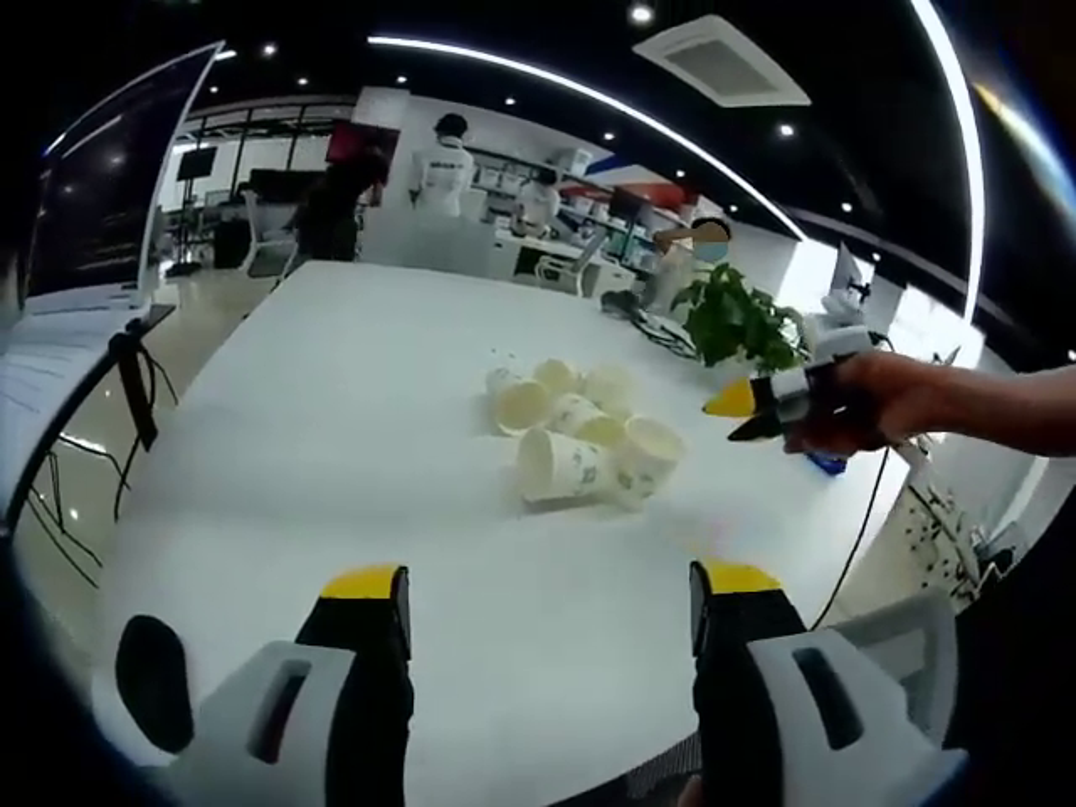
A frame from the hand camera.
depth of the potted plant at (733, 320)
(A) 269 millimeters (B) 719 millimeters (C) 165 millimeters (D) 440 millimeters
B

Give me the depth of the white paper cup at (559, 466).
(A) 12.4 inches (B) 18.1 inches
A

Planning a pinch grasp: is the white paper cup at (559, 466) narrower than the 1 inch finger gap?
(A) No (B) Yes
A

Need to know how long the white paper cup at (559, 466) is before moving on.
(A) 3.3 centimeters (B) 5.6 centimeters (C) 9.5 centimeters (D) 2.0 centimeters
C

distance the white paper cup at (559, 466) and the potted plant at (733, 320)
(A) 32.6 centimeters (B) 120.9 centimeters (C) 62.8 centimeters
C

